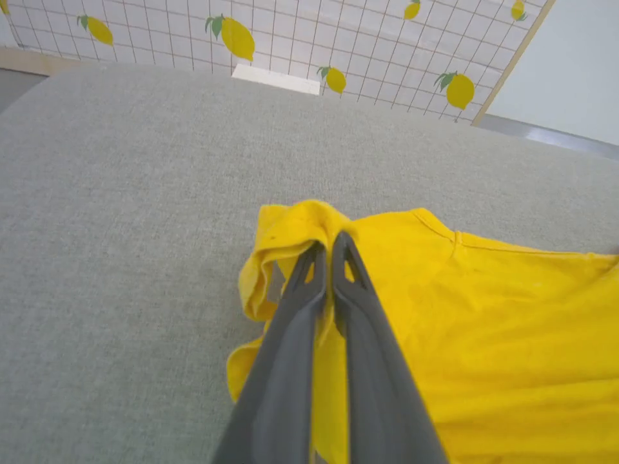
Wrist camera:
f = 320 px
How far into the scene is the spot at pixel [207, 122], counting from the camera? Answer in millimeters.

273 millimeters

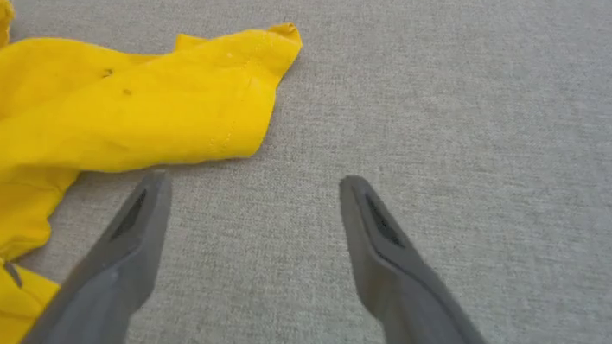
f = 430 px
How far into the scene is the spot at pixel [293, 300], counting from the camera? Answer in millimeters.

142 millimeters

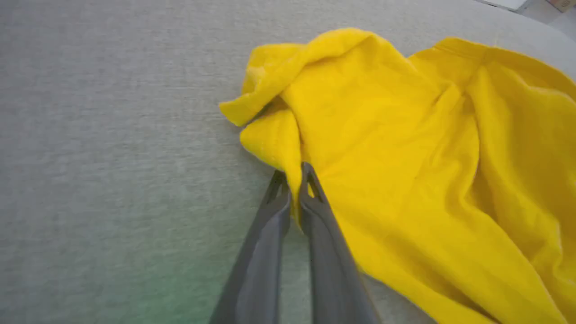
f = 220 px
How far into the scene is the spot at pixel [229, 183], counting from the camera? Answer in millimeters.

110 millimeters

